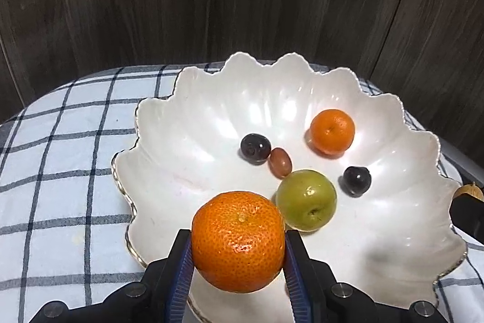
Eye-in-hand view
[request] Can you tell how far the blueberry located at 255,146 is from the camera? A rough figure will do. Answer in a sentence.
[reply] Looking through the camera, the blueberry located at 255,146 is about 10 inches away.
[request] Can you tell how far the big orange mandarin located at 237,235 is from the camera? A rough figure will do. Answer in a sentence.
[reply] Looking through the camera, the big orange mandarin located at 237,235 is about 4 inches away.
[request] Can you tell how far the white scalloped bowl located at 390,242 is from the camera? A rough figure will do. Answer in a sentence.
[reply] Looking through the camera, the white scalloped bowl located at 390,242 is about 9 inches away.
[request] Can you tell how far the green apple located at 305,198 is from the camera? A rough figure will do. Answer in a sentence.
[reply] Looking through the camera, the green apple located at 305,198 is about 8 inches away.
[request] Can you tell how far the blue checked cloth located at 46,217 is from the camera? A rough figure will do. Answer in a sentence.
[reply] Looking through the camera, the blue checked cloth located at 46,217 is about 8 inches away.
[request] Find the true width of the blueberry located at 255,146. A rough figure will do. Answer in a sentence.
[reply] For the blueberry located at 255,146, the width is 1 inch.
